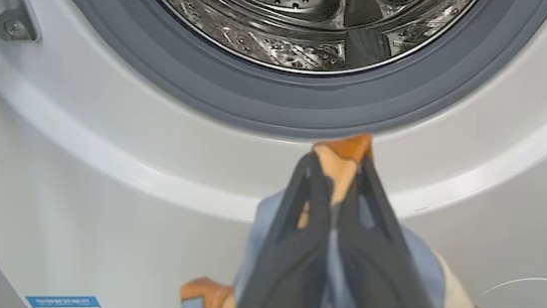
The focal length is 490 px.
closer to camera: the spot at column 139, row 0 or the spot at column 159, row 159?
the spot at column 139, row 0
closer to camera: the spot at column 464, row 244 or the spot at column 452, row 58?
the spot at column 452, row 58
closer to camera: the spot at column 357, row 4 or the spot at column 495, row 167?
the spot at column 495, row 167
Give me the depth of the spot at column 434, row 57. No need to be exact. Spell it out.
thirty-four centimetres
